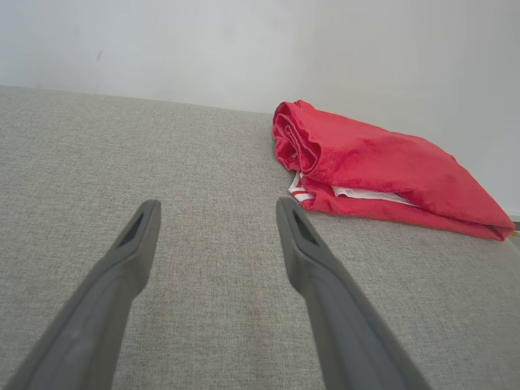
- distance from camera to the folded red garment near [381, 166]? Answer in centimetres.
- Approximately 24.6 centimetres.
